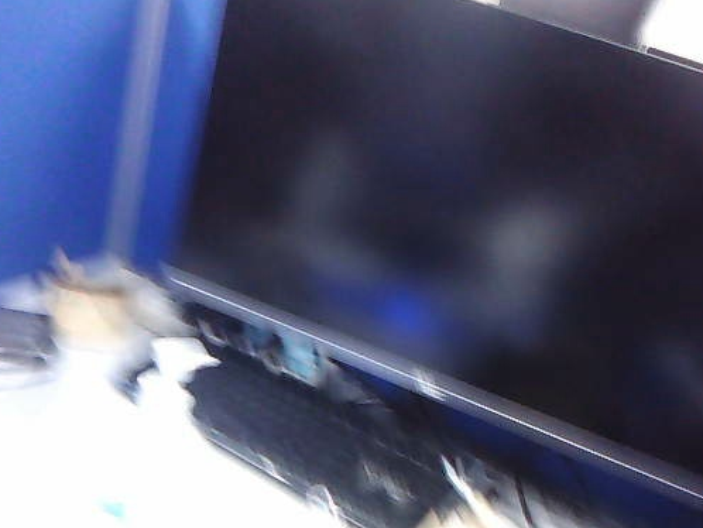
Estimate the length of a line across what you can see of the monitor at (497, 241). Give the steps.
Actual size ~ 35.4 cm
Opposite edges: (445, 403), (566, 31)
Size in pixels = sqrt((566 - 445)**2 + (403 - 31)**2) = 391 px
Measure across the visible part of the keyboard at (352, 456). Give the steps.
Actual size ~ 30.0 cm
Opposite edges: (207, 369), (436, 507)
Size in pixels = sqrt((436 - 207)**2 + (507 - 369)**2) = 267 px
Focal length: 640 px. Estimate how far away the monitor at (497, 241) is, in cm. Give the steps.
Depth = focal length * actual size / size in pixels = 640 * 35.4 / 391 = 57.9 cm
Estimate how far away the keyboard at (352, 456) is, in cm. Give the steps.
Depth = focal length * actual size / size in pixels = 640 * 30.0 / 267 = 71.9 cm
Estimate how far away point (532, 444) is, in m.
0.801
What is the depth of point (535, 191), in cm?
55.8
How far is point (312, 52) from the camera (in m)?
0.564
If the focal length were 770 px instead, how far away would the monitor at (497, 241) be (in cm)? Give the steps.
Depth = focal length * actual size / size in pixels = 770 * 35.4 / 391 = 69.7 cm
